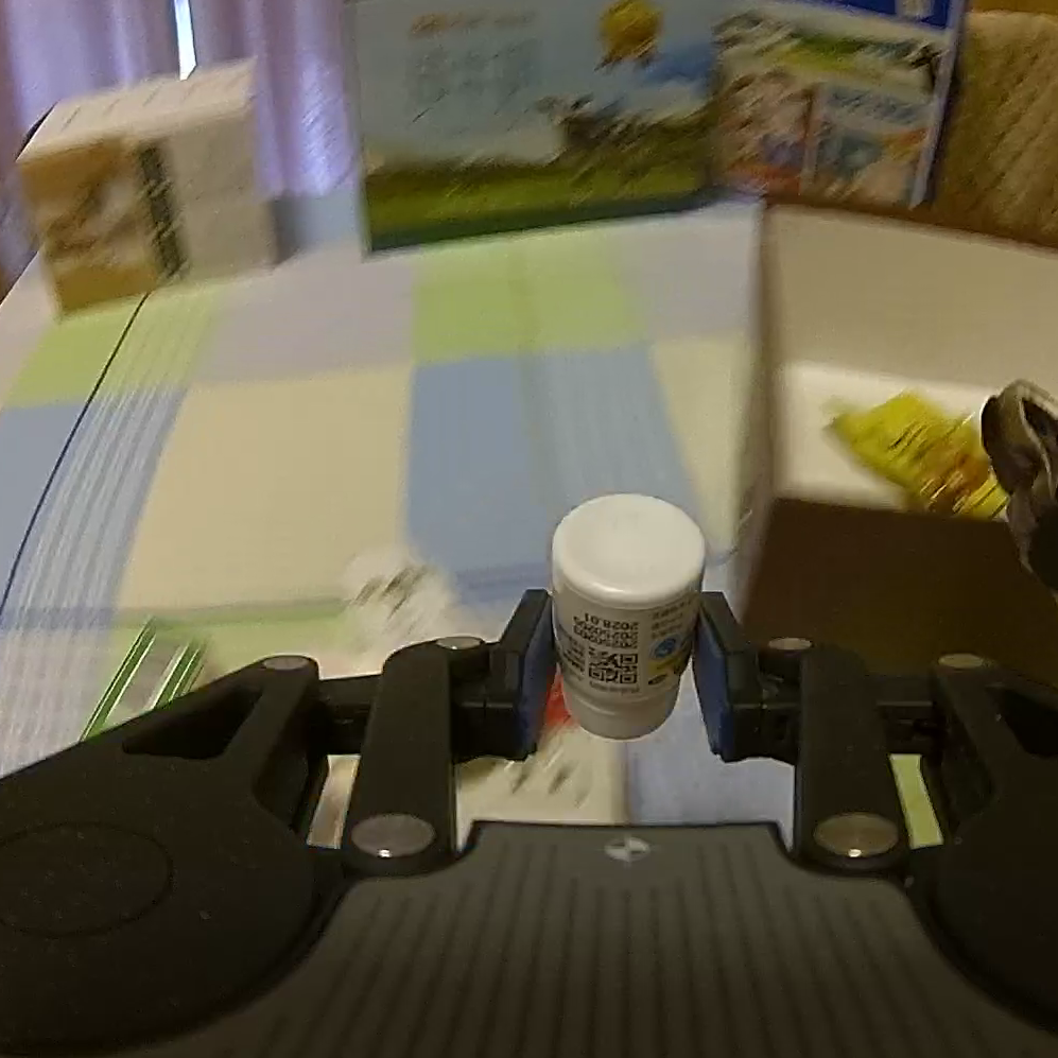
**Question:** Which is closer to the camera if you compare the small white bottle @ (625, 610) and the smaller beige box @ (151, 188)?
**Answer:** small white bottle

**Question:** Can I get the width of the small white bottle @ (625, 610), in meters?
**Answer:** 0.024

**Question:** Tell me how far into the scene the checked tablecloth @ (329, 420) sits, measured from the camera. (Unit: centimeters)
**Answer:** 42.4

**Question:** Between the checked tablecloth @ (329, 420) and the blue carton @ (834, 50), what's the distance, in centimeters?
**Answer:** 47.4

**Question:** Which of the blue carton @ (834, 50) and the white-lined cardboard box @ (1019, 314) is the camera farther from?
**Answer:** blue carton

